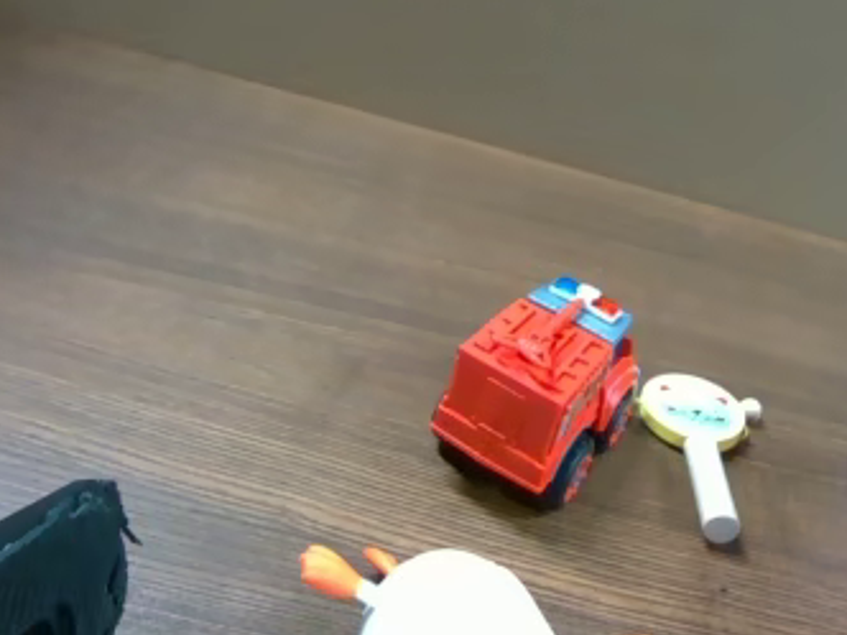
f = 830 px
1. How far should the end effector advance along its axis to be level with the red toy at (534, 406)? Reply in plain English.
The forward offset of the red toy at (534, 406) from the gripper's fingertips along the gripper's pointing direction is 168 mm.
